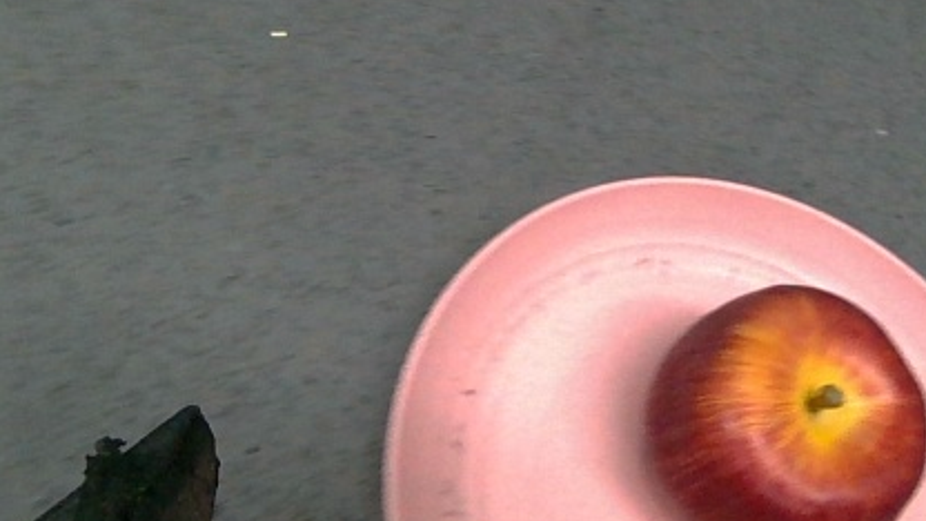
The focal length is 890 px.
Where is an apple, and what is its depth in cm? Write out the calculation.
Location: (789, 415)
Edge pixels: (686, 516), (890, 341)
Size in pixels = √((890 - 686)² + (516 - 341)²) = 269 px
Physical size ≈ 7.6 cm
Depth = focal length × physical size / size in pixels = 890 × 7.6 / 269 = 25.1 cm
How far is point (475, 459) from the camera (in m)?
0.282
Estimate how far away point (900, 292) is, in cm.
32.8
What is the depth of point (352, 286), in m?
0.314
